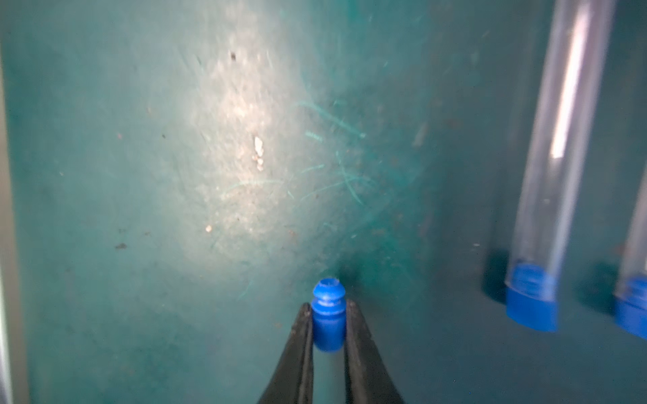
In camera coordinates, the surface at (x=244, y=283) has a depth of 11.0 cm.
The distance from the surface at (x=476, y=57) to the surface at (x=58, y=65) is 18.8 cm.
The range from the camera to the surface at (x=58, y=65) is 10.5 cm.
The segment joining the surface at (x=61, y=154) and the surface at (x=194, y=225) has a length of 7.2 cm.
The z-distance from the camera to the surface at (x=476, y=57) is 9.5 cm.
The camera sees the surface at (x=61, y=154) at a depth of 10.9 cm.
